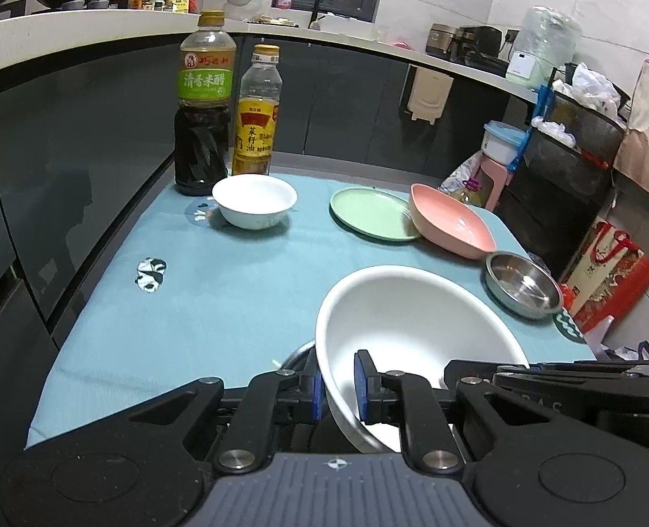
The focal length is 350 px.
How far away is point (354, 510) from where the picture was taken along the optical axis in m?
0.046

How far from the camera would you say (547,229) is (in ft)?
3.515

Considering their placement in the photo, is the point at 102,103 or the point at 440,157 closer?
the point at 102,103

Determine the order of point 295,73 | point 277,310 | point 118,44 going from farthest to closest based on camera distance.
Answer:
1. point 295,73
2. point 118,44
3. point 277,310

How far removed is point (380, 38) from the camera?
74.44 inches

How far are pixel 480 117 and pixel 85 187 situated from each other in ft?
6.168

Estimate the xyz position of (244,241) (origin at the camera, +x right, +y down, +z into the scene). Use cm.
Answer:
(-9.6, -2.6, 40.8)

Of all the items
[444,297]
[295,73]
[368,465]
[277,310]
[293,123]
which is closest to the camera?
[368,465]

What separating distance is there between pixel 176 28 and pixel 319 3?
166.2cm

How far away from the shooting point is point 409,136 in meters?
1.767

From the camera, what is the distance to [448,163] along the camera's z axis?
186.1 centimetres

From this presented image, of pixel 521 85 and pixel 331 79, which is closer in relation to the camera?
pixel 521 85

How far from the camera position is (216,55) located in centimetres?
36.0

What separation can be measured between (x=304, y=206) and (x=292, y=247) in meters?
0.103

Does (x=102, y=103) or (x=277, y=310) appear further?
(x=102, y=103)

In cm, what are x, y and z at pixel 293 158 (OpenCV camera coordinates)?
(-17.0, -57.1, 183.1)

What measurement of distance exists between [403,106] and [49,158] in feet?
5.453

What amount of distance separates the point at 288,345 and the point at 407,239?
23.8 centimetres

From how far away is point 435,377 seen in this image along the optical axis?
0.599 ft

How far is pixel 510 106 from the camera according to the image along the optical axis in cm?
162.8

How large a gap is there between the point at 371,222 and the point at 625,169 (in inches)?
40.16

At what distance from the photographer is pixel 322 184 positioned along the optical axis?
0.569 metres

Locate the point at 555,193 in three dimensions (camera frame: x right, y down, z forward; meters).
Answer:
(0.793, -0.252, 0.997)
